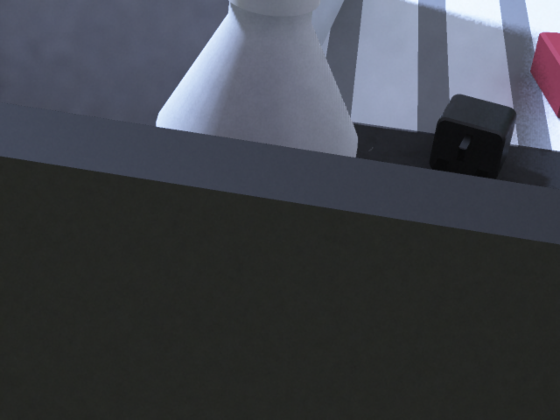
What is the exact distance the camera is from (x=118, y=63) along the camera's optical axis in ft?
2.112

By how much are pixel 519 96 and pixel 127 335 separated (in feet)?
1.773

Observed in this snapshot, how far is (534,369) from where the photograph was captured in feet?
0.789

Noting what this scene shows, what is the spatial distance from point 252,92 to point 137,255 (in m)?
0.142

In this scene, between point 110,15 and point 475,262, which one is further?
point 110,15

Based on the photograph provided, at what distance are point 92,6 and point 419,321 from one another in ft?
1.412

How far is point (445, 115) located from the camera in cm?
65.0

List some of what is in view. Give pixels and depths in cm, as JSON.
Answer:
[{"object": "charger", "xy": [472, 137], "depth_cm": 64.5}]

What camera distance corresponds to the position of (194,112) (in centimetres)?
37.9

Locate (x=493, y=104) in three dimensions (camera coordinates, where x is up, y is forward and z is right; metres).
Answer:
(0.058, 0.665, 0.117)

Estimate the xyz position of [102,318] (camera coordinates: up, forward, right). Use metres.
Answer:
(-0.022, 0.247, -0.036)

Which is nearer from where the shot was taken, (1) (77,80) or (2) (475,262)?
(2) (475,262)

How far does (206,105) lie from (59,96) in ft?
0.997

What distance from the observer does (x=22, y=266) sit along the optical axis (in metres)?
0.243

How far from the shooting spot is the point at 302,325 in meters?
0.242

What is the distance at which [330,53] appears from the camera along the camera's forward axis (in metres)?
0.773

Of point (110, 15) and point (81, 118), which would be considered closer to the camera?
point (81, 118)

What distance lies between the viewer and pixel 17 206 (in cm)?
23.5
